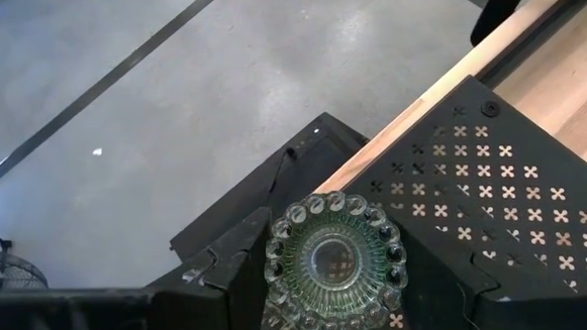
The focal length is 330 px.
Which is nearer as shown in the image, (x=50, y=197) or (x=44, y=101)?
(x=50, y=197)

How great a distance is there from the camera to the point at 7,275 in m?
1.230

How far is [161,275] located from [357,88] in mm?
963

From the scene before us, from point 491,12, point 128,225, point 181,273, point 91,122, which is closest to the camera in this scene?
point 181,273

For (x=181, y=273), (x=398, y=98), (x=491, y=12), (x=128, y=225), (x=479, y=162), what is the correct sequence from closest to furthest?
(x=181, y=273) → (x=479, y=162) → (x=491, y=12) → (x=398, y=98) → (x=128, y=225)

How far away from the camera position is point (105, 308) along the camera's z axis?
0.114 feet

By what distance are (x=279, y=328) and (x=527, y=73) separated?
32.7 centimetres

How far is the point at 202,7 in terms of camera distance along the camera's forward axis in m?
1.491

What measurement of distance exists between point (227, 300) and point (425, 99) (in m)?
0.313

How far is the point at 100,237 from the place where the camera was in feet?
4.162

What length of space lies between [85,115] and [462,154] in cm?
164.7

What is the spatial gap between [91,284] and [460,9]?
1680 mm

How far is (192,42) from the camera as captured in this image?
4.698 feet

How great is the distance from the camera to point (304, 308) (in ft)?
0.309

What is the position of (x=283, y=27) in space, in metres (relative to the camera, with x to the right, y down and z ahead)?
(-0.040, -0.550, 1.325)

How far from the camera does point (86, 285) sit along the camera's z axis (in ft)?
4.007

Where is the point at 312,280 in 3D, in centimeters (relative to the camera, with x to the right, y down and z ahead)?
(0.6, 3.4, 9.7)

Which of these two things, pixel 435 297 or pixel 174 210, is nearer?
pixel 435 297

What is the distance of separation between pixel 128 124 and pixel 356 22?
1.009 meters

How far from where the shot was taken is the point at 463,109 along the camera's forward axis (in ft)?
0.584

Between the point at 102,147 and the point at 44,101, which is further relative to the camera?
the point at 44,101

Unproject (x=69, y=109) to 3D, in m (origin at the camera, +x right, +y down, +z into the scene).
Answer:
(-1.025, -0.254, 1.513)

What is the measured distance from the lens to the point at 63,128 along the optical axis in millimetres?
1469
